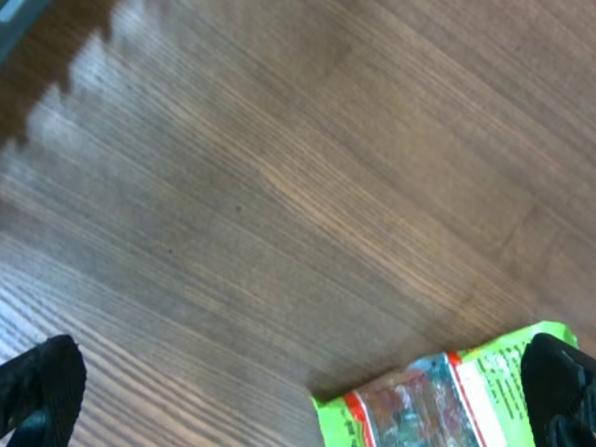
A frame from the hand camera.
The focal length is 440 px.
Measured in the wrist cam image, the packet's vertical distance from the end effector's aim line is 15.6 centimetres down.
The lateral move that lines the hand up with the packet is 8.7 centimetres right.
